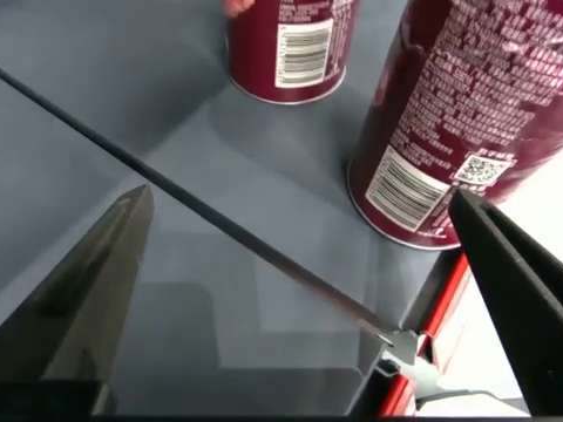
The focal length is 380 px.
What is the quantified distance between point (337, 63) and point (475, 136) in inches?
4.22

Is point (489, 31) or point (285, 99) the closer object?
point (489, 31)

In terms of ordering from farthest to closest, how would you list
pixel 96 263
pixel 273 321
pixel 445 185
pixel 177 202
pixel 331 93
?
pixel 331 93 → pixel 177 202 → pixel 273 321 → pixel 445 185 → pixel 96 263

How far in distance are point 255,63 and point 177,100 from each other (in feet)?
0.168

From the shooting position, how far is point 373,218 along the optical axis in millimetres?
168

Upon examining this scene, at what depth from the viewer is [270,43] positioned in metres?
0.177

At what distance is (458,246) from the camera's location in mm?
166

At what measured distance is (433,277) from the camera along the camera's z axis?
162 millimetres

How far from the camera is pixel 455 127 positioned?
112 mm

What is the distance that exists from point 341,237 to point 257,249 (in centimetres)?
3.7

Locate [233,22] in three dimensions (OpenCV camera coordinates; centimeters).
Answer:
(-2.2, -8.7, 17.9)

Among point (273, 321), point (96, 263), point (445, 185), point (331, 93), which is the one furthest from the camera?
point (331, 93)

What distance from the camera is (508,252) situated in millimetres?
95

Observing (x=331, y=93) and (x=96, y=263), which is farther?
(x=331, y=93)

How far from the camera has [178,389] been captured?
0.453 ft

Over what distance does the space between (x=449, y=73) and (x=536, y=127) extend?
27mm

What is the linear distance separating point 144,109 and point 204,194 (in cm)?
6.6

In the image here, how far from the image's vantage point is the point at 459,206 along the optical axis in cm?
12.0

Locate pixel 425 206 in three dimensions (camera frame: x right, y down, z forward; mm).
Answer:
(52, -1, 142)

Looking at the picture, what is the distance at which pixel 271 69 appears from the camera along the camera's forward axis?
0.623 feet

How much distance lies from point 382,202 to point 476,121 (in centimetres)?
5.5

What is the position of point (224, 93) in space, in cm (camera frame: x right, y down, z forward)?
(-3.2, -6.5, 21.6)

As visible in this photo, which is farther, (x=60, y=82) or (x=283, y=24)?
(x=60, y=82)
